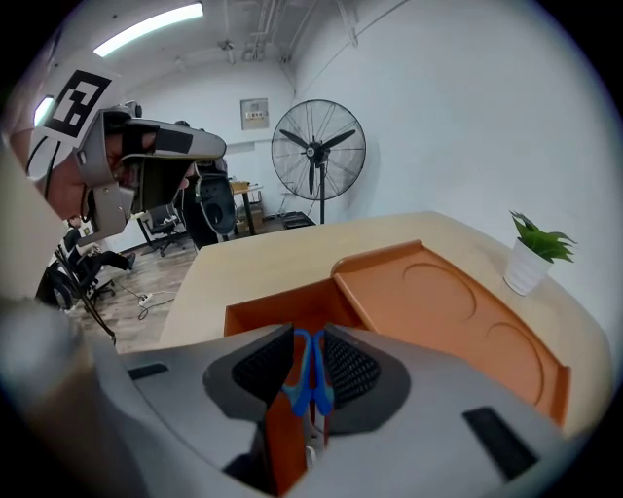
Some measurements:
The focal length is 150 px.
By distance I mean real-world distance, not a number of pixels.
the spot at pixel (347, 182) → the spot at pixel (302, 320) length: 105.4 centimeters
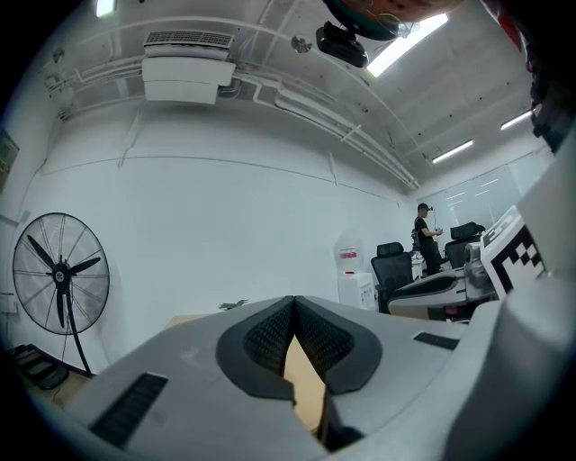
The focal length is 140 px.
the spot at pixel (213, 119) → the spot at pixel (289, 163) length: 107.7 centimeters
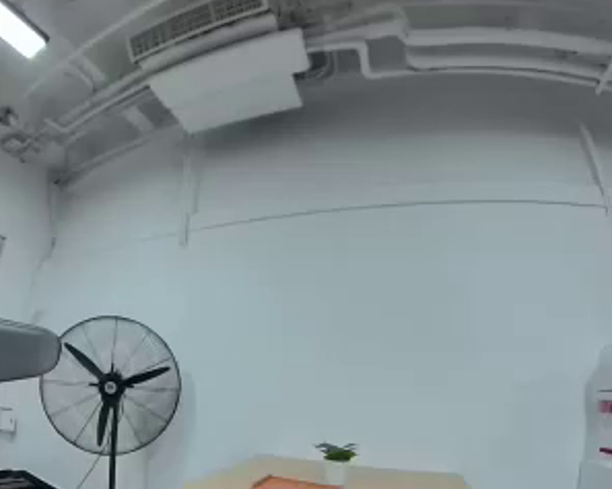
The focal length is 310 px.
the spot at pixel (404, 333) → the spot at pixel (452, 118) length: 138.7 centimeters
